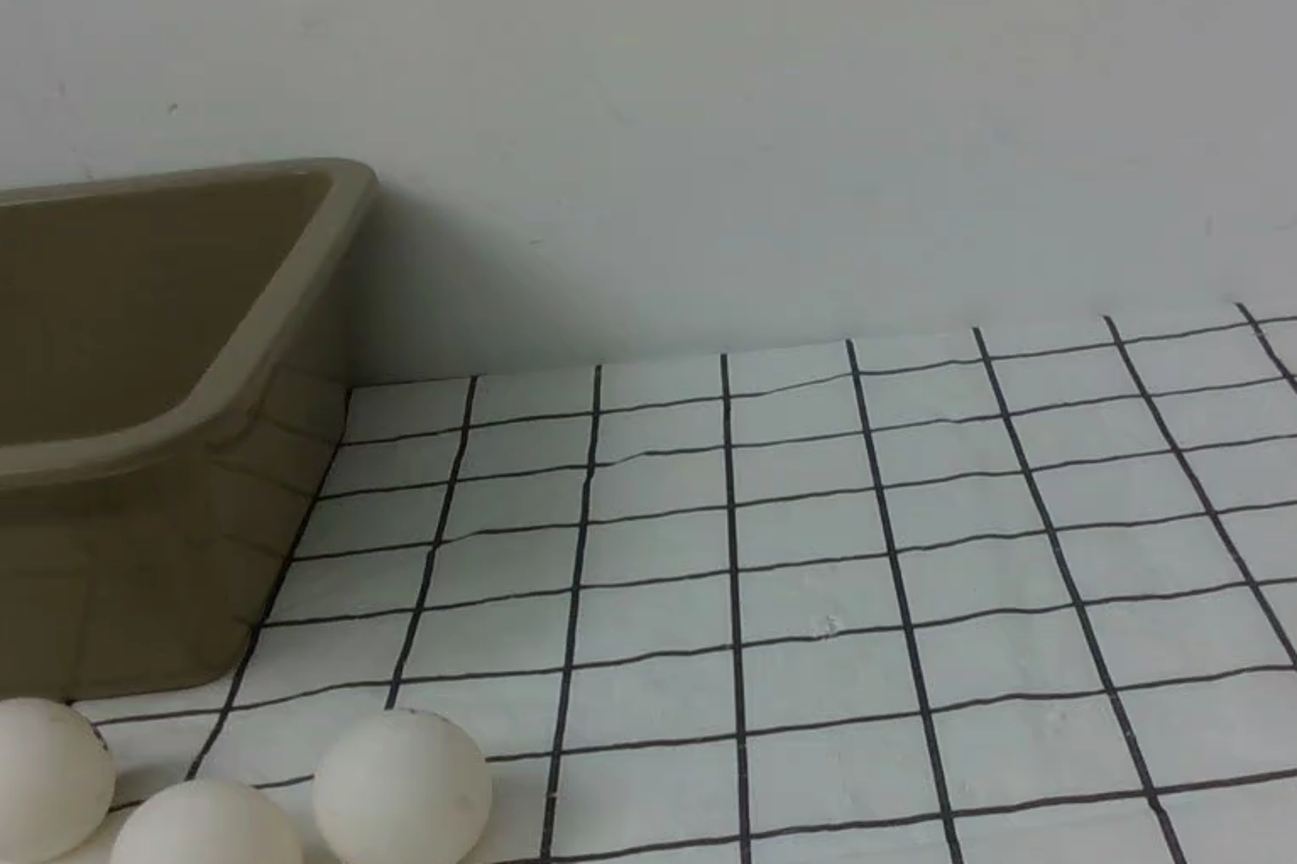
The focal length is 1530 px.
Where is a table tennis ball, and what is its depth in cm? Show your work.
Location: (403, 773)
Edge pixels: (340, 858), (466, 732)
Apparent size = sqrt((466 - 340)**2 + (858 - 732)**2) = 178 px
True size ~ 4.0 cm
Distance from the camera = focal length * true size / apparent size = 1530 * 4.0 / 178 = 34.4 cm
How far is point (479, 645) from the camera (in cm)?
44.5
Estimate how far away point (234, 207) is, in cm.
53.5
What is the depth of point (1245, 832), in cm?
34.7
